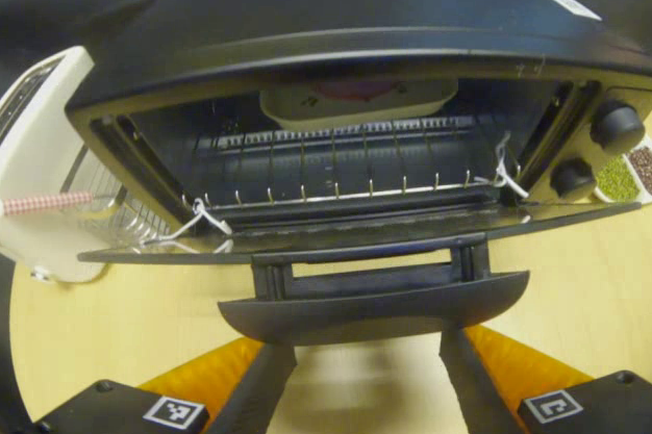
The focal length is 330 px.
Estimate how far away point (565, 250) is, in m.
0.248
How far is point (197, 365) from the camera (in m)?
0.095
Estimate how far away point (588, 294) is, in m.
0.221
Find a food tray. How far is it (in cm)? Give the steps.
Location: (358, 102)
Edges: (264, 111), (457, 90)
Apparent size = √((457 − 264)² + (111 − 90)²) = 194 px
Real size ≈ 16.0 cm
Distance from the camera = focal length × real size / apparent size = 330 × 16.0 / 194 = 27.2 cm
